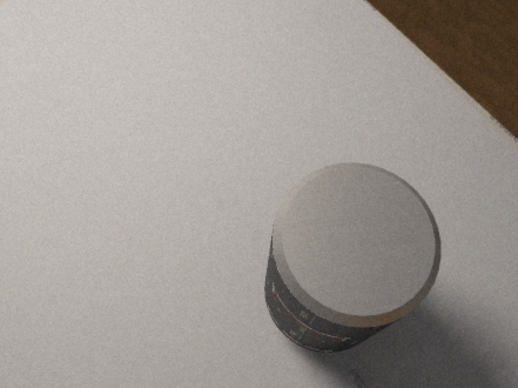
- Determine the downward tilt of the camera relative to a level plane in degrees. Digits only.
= 68
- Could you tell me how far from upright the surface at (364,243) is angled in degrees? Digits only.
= 90
